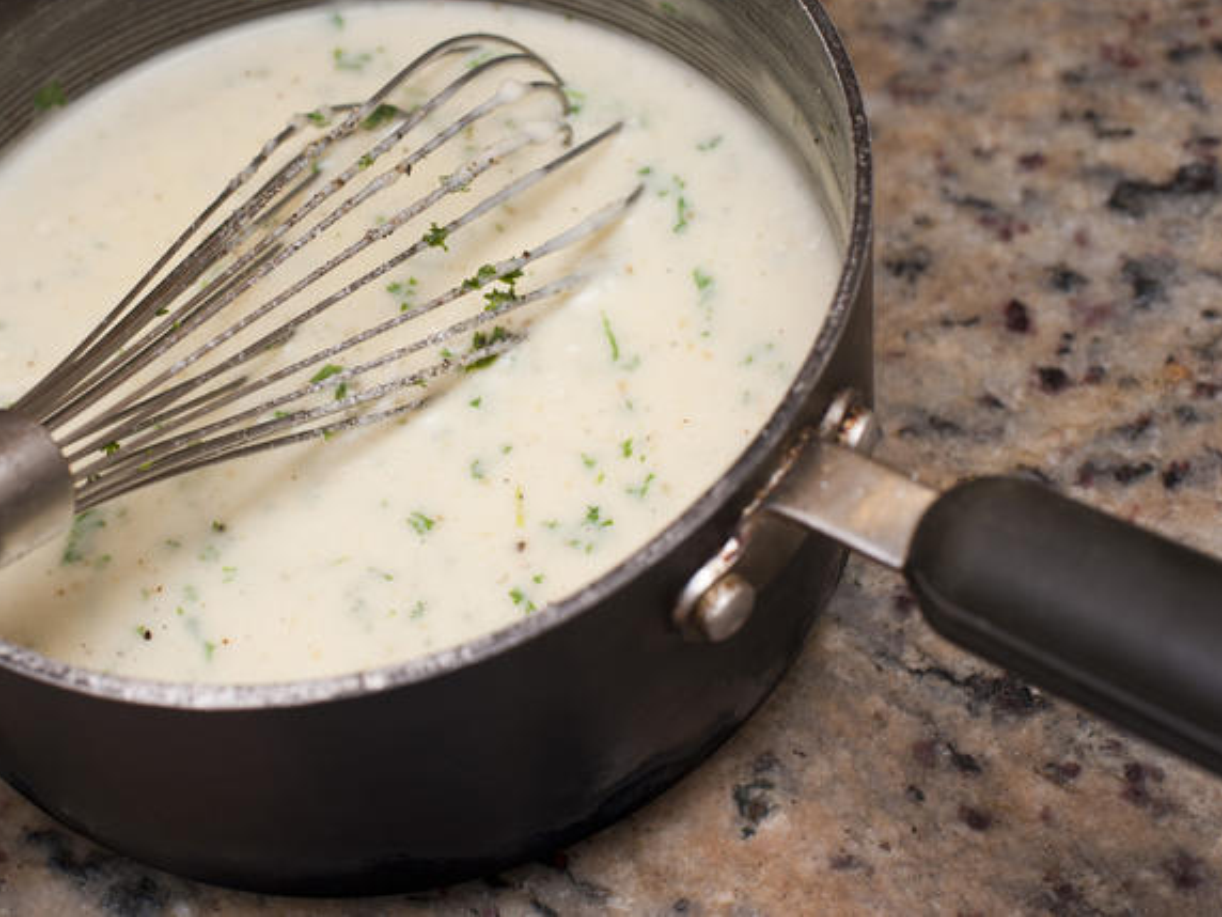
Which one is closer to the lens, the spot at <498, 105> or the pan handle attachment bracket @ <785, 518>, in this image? The pan handle attachment bracket @ <785, 518>
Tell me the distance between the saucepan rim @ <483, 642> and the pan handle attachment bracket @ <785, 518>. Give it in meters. 0.051 meters
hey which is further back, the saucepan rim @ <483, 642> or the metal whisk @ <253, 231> The metal whisk
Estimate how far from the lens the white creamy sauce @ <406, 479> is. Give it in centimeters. 52.1 centimeters
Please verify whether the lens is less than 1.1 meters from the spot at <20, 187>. Yes
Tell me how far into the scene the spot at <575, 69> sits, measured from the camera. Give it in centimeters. 59.0 centimeters
